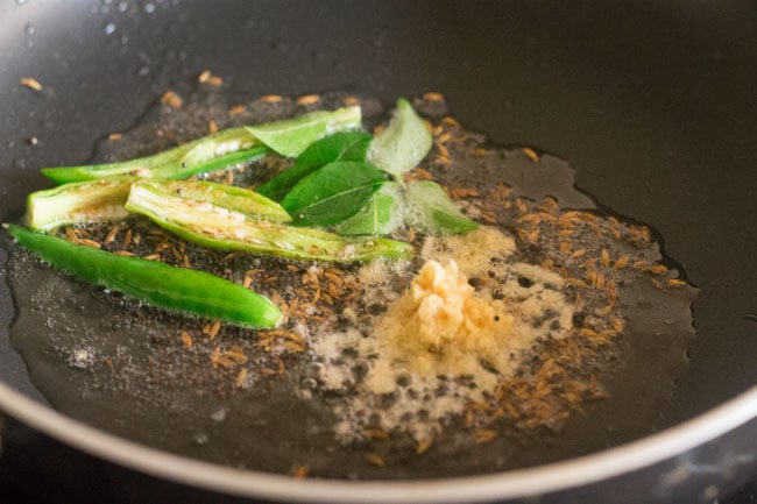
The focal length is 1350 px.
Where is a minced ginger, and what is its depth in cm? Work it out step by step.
Pixel: (446, 323)
Edge pixels: (390, 307), (507, 336)
Size in the image = sqrt((507 - 390)^2 + (336 - 307)^2) = 121 px
Physical size ≈ 2.4 cm
Depth = focal length * physical size / size in the image = 1350 * 2.4 / 121 = 26.8 cm
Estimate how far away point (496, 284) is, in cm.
28.8
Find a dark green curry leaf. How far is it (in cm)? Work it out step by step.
Pixel: (304, 129)
Edge pixels: (255, 137), (360, 115)
Size in the image = sqrt((360 - 255)^2 + (137 - 115)^2) = 107 px
Physical size ≈ 2.5 cm
Depth = focal length * physical size / size in the image = 1350 * 2.5 / 107 = 31.5 cm
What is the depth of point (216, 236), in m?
0.29
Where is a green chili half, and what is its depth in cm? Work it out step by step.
Pixel: (155, 281)
Edge pixels: (4, 225), (281, 318)
Size in the image = sqrt((281 - 4)^2 + (318 - 225)^2) = 292 px
Physical size ≈ 6.1 cm
Depth = focal length * physical size / size in the image = 1350 * 6.1 / 292 = 28.2 cm
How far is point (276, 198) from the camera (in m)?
0.30
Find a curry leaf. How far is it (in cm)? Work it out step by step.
Pixel: (318, 160)
Edge pixels: (260, 192), (368, 134)
Size in the image = sqrt((368 - 260)^2 + (192 - 134)^2) = 123 px
Physical size ≈ 2.8 cm
Depth = focal length * physical size / size in the image = 1350 * 2.8 / 123 = 30.7 cm
